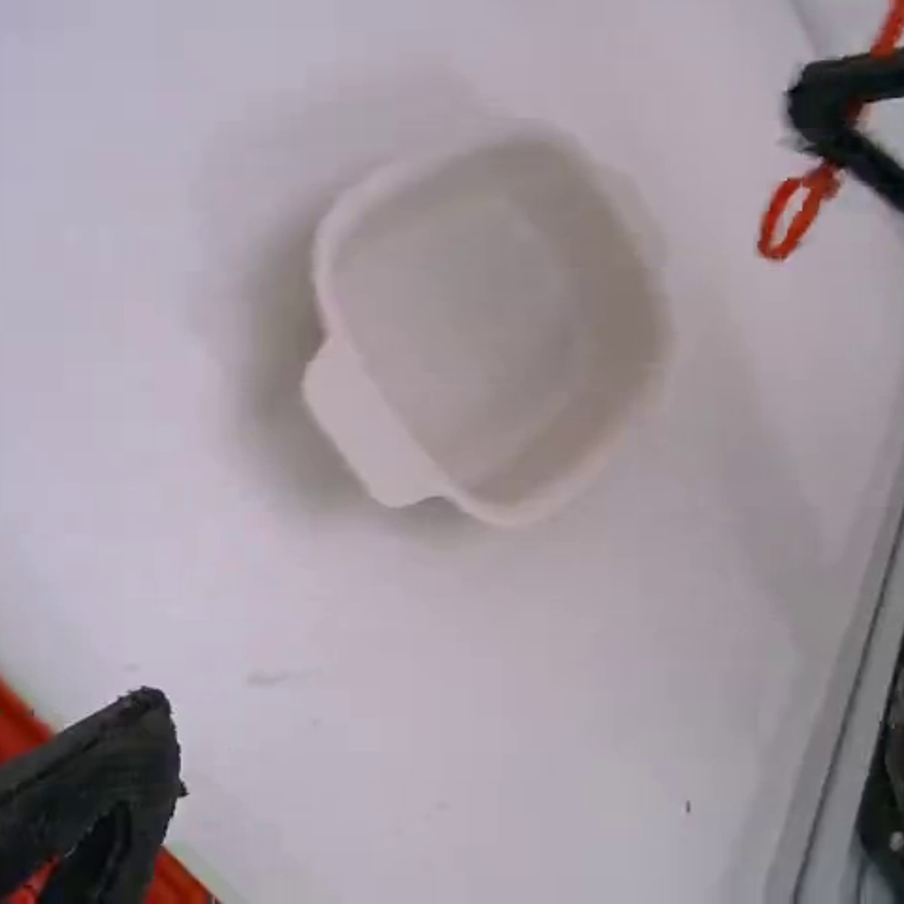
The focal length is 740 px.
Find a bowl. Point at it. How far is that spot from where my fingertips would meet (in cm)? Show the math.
Where the fingertips would meet: pixel (535, 726), depth ~ 9.5 cm
Bowl: pixel (481, 338), depth ~ 34.2 cm
Forward = object depth - fingertip depth = 34.2 - 9.5 = 24.7 cm
Right of the fingertips ~ -2.4 cm
Down from the fingertips ~ -9.1 cm
Total distance = sqrt(forward**2 + right**2 + down**2) = sqrt(24.7**2 + (-2.4)**2 + (-9.1)**2) = 26.4 cm
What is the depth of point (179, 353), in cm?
24.7
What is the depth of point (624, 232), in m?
0.37
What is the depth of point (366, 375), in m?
0.25
